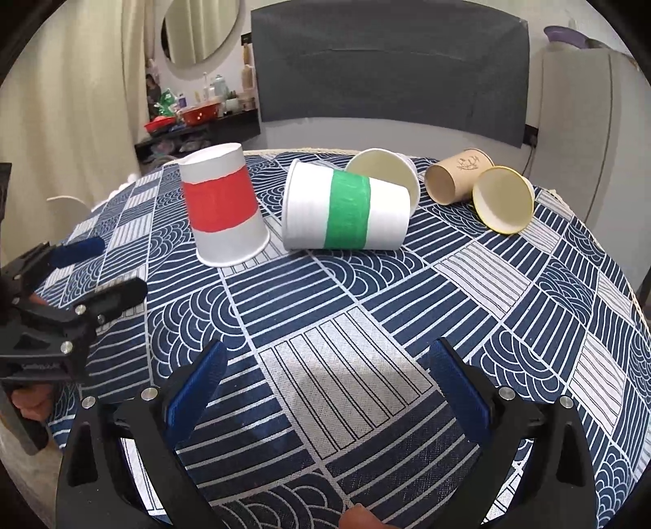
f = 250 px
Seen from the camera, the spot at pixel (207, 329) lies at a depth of 15.2 cm.
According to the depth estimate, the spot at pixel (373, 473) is 8.5 cm from the camera.
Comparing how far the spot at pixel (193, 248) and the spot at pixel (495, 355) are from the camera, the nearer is the spot at pixel (495, 355).
